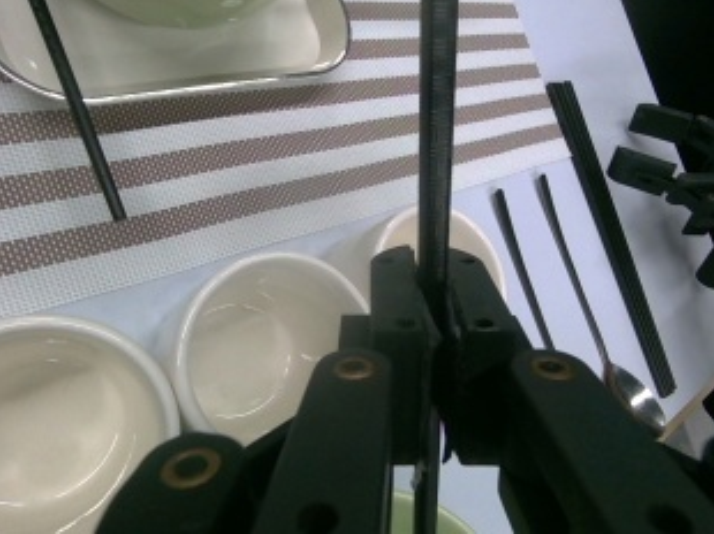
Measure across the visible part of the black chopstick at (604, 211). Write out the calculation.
Physical size: about 23.7 cm
Edge pixels: (558, 83), (669, 392)
Size in pixels = sqrt((669 - 558)^2 + (392 - 83)^2) = 328 px
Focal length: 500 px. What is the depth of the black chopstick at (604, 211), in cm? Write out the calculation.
Depth = focal length * physical size / size in pixels = 500 * 23.7 / 328 = 36.1 cm
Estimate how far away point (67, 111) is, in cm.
18.7
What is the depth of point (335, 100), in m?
0.254
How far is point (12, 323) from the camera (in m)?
0.112
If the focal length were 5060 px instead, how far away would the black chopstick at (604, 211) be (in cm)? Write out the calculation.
Depth = focal length * physical size / size in pixels = 5060 * 23.7 / 328 = 365.6 cm
